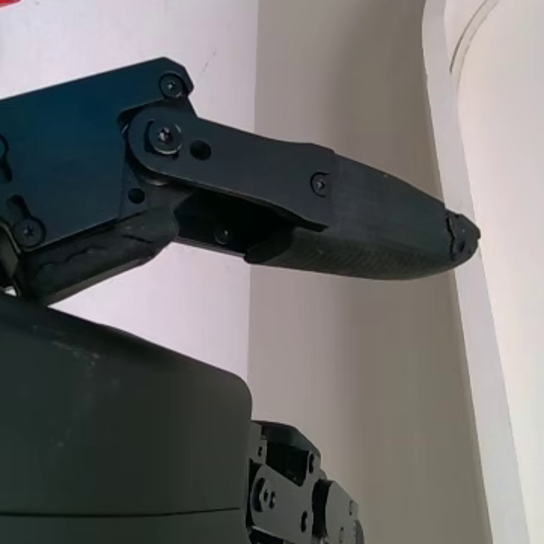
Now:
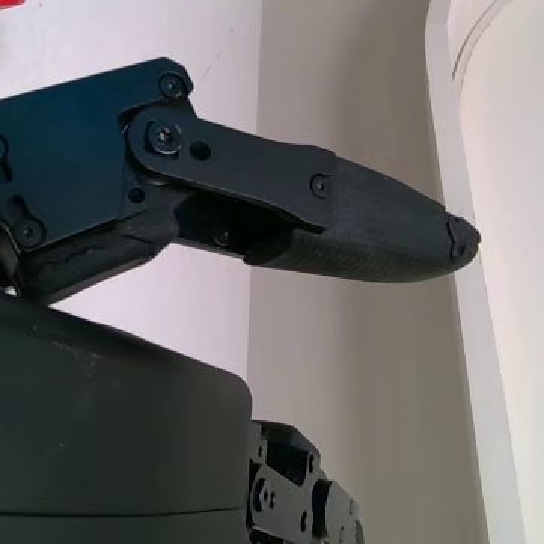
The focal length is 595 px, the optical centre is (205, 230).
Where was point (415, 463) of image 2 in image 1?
[416, 458]
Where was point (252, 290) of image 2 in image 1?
[251, 290]
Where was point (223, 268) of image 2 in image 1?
[223, 267]
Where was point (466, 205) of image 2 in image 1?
[465, 201]
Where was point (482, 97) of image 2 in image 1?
[480, 91]
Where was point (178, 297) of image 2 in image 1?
[178, 295]
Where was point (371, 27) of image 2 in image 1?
[368, 23]
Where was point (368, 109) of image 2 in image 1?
[366, 105]
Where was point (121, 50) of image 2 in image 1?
[117, 48]
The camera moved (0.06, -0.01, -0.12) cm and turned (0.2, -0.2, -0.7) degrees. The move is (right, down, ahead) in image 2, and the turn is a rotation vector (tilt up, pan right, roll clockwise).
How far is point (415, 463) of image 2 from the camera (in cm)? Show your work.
Match in image 1: (416, 458)
Lens distortion: small
Corrected for the turn = (416, 458) rotated by (-0.2, 0.2, 0.7) degrees = (416, 463)
Disparity in x = 416 − 415 = 1 px, too small to triangulate
Estimated depth ≈ 61.2 cm
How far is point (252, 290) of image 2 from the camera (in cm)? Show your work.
Match in image 1: (251, 290)
Lens distortion: small
Corrected for the turn = (251, 290) rotated by (-0.2, 0.2, 0.7) degrees = (252, 293)
Disparity in y = 293 − 290 = 3 px, too small to triangulate
Estimated depth ≈ 75.7 cm
